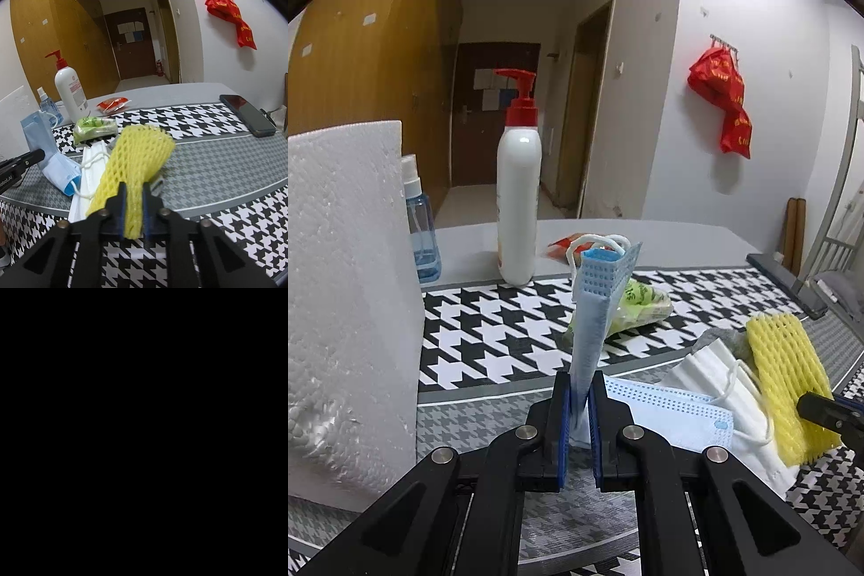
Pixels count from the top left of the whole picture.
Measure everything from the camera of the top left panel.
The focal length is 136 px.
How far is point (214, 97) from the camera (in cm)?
30.0
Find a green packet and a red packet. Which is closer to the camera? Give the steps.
Green packet: at (93, 128), depth ~ 23.3 cm
Red packet: at (114, 103), depth ~ 30.8 cm
Compare the depths: 23.3 < 30.8
Closer: green packet
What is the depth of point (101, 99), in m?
0.416
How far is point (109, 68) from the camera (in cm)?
256.2
